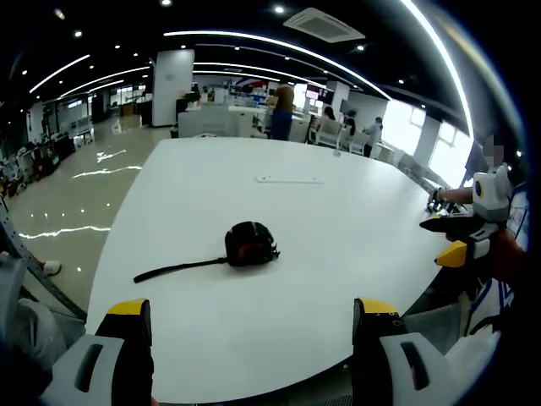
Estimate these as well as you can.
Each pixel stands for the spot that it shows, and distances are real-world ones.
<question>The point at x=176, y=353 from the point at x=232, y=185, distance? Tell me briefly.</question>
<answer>Somewhere around 20 inches.</answer>
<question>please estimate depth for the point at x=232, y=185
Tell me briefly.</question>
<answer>23 inches or so.</answer>
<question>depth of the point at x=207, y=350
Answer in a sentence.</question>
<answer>Its depth is about 8 inches.</answer>
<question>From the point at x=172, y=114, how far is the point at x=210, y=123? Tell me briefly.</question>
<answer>Looks like 194 inches.</answer>
